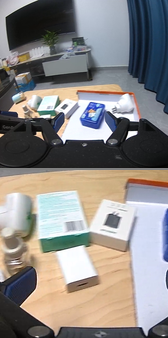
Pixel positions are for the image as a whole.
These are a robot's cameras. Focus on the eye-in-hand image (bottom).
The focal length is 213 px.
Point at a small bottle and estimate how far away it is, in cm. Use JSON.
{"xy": [14, 251], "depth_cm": 22.6}
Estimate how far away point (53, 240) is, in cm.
28.1
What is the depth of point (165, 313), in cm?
23.8
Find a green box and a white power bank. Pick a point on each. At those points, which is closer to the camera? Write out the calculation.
Green box: pixel (61, 220), depth ≈ 29.8 cm
White power bank: pixel (78, 269), depth ≈ 24.7 cm
Compare the depths: 24.7 < 29.8
Closer to the camera: white power bank
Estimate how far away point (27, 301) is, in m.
0.237
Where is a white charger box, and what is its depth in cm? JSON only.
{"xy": [113, 224], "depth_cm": 30.3}
